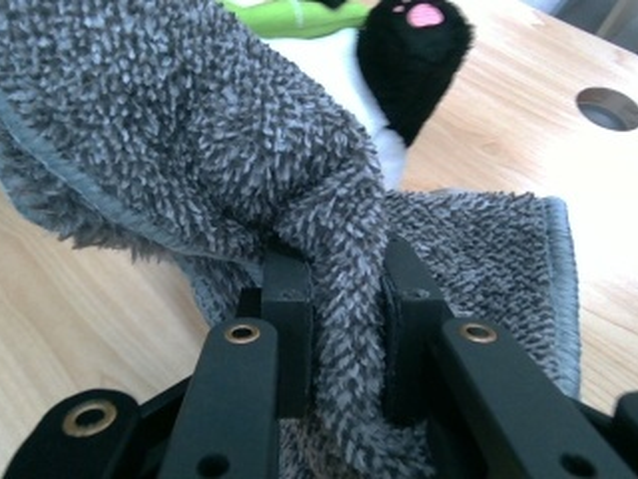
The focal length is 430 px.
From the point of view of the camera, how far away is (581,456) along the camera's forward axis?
0.162ft

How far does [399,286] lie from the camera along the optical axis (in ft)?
0.261

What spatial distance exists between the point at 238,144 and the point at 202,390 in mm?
50

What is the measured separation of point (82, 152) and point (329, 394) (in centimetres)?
6.6

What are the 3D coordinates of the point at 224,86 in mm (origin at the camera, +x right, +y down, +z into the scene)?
(-20, -32, 89)

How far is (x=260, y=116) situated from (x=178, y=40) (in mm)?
23

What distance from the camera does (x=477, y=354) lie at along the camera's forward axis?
67 mm

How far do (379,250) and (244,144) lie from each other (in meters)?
0.035

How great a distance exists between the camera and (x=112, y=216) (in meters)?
0.088

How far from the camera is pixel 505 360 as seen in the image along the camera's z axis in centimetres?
6.6

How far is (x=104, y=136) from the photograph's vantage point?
0.273 ft

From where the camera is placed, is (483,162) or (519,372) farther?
(483,162)

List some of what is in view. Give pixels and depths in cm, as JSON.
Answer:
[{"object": "cloth", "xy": [174, 130], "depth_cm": 8.8}]

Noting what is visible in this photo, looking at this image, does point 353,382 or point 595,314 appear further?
point 595,314

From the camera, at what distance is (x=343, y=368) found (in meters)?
0.078

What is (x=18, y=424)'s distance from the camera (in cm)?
19.7

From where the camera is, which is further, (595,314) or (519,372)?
(595,314)

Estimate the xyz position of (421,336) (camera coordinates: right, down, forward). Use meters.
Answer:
(0.018, 0.017, 0.077)
